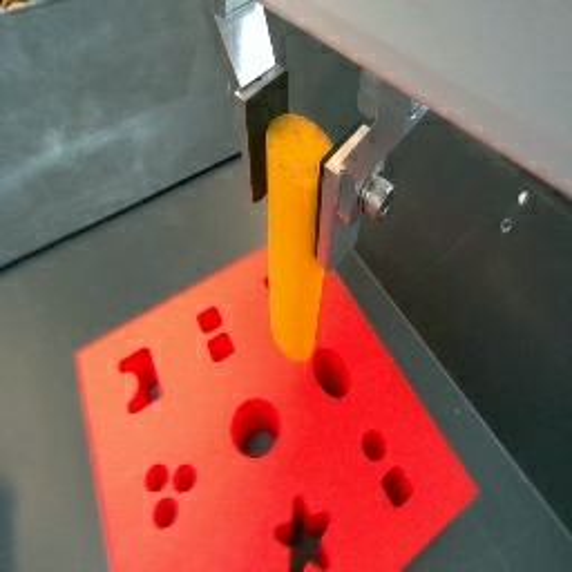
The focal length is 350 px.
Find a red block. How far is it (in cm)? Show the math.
Location: (233, 454)
Endpoints: (105, 532), (399, 371)
Span in pixels = sqrt((399 - 105)^2 + (532 - 371)^2) = 335 px
Real span: about 23.0 cm
Depth = focal length * real span / span in pixels = 350 * 23.0 / 335 = 24.0 cm
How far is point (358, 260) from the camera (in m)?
0.41
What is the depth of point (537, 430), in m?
0.27
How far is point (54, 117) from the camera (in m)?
0.43
